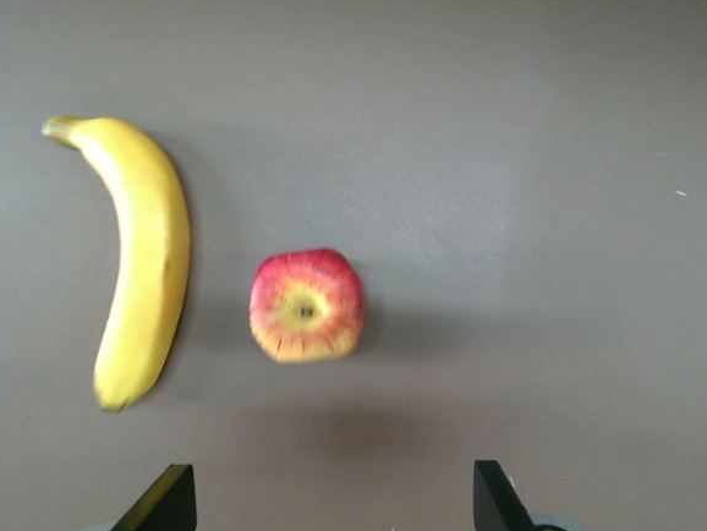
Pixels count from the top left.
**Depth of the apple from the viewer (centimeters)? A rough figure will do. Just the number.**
26

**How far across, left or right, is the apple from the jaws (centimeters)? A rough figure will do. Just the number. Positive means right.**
-2

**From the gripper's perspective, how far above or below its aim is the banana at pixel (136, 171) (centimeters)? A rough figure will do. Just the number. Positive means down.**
-12

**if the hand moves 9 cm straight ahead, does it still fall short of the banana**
Yes.

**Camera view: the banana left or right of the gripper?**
left

